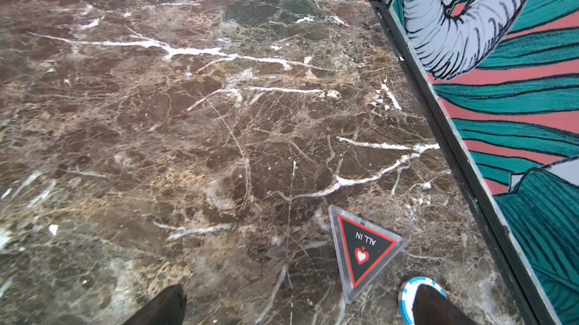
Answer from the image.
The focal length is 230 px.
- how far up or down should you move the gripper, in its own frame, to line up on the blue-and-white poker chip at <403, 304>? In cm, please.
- Down: 8.2 centimetres.
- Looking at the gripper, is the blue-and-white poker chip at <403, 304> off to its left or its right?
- Right.
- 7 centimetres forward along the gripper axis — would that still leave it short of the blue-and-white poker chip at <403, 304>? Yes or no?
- No.
